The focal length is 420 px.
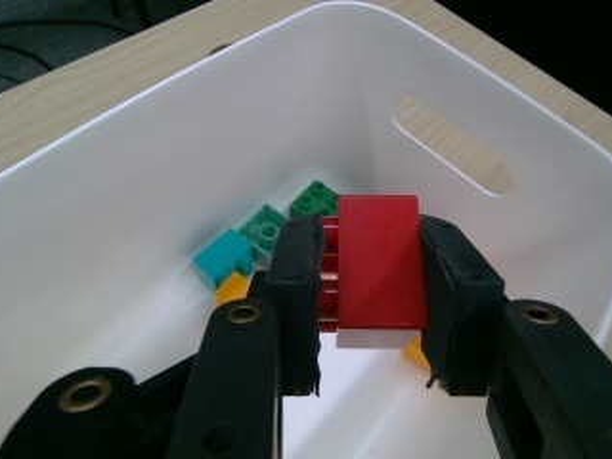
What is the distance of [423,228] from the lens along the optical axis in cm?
8.5

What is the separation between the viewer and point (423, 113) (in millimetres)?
381

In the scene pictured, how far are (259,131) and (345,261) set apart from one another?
0.562ft

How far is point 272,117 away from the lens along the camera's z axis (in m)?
0.239

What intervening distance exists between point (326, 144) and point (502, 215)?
0.126 meters

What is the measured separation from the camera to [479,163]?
359 mm

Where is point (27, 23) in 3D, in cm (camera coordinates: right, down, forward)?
(-85.3, -63.3, 132.1)

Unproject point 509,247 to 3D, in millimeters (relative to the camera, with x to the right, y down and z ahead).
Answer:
(120, 11, 237)

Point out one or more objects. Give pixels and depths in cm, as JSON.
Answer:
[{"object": "red brick", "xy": [379, 261], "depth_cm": 8.4}, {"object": "white bin", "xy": [538, 144], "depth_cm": 19.2}]

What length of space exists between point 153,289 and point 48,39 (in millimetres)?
1389

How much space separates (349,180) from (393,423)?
6.67 inches

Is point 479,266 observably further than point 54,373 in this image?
No

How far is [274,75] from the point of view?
8.51 inches

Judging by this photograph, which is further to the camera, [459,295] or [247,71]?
[247,71]

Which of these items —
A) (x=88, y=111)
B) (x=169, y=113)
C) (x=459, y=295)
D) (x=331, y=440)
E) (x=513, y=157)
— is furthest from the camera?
(x=88, y=111)

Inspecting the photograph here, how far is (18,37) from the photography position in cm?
129.1

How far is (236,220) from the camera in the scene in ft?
0.954

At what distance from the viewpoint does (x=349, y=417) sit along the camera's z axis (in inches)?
9.75
